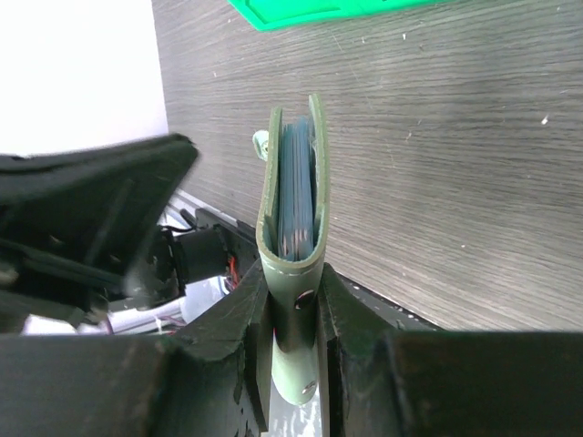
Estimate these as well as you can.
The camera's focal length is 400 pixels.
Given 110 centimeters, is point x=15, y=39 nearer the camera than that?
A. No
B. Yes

B

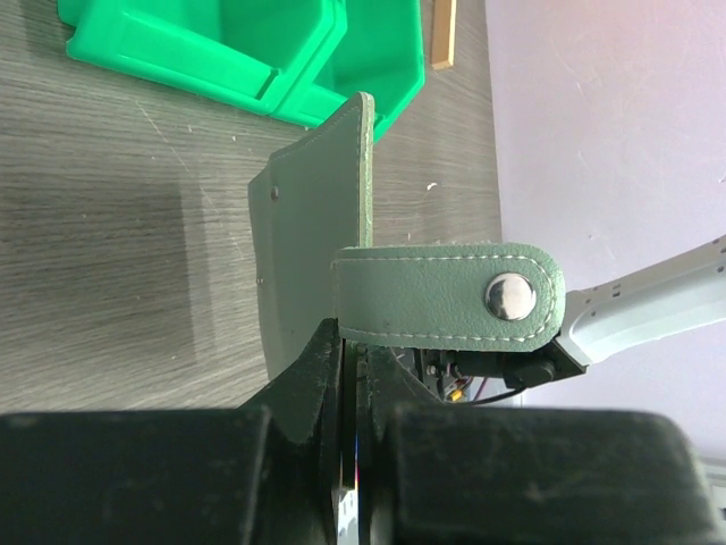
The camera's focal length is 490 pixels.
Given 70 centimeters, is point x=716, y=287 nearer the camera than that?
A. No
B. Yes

B

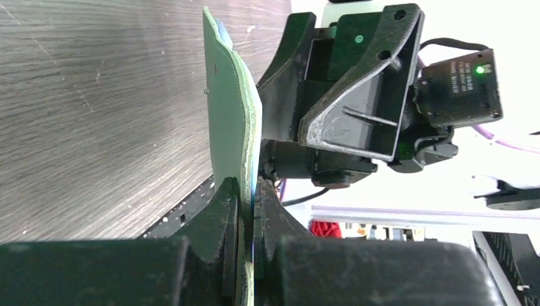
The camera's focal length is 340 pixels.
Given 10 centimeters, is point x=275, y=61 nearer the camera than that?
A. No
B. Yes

A

